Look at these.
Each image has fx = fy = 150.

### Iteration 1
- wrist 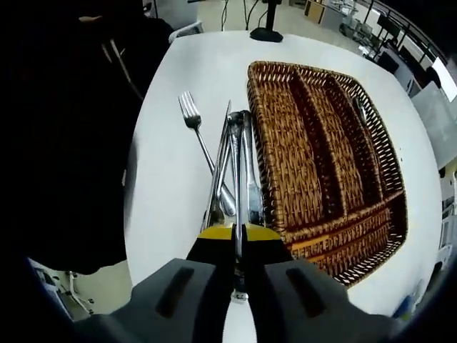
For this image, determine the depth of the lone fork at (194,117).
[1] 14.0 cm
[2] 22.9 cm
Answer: [2] 22.9 cm
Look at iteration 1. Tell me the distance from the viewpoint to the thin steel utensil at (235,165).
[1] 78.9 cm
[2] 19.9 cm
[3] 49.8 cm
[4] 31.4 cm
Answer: [2] 19.9 cm

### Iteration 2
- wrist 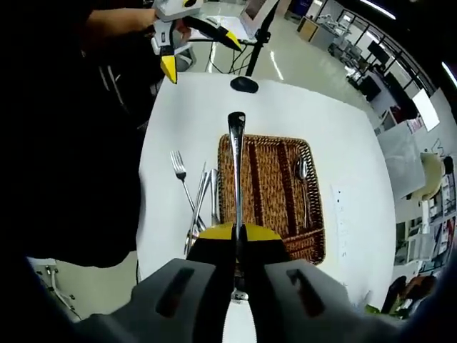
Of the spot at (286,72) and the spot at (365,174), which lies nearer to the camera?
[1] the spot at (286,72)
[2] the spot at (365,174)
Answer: [2] the spot at (365,174)
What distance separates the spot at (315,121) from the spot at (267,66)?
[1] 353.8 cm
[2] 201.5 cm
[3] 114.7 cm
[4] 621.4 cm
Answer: [2] 201.5 cm
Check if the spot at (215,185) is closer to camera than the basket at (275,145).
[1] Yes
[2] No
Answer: [1] Yes
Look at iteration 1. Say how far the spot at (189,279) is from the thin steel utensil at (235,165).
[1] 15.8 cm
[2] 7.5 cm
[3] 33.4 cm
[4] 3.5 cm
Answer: [1] 15.8 cm
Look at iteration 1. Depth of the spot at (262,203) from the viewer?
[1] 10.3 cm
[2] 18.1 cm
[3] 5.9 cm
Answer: [2] 18.1 cm
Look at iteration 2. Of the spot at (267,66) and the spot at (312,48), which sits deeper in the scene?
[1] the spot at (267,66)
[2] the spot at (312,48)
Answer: [2] the spot at (312,48)
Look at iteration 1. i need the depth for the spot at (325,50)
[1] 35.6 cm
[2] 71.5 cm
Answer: [1] 35.6 cm
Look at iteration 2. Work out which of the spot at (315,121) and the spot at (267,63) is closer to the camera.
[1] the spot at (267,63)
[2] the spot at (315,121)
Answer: [2] the spot at (315,121)
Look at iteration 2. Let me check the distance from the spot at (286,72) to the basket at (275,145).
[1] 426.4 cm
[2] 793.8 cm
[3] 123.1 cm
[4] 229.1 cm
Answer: [4] 229.1 cm
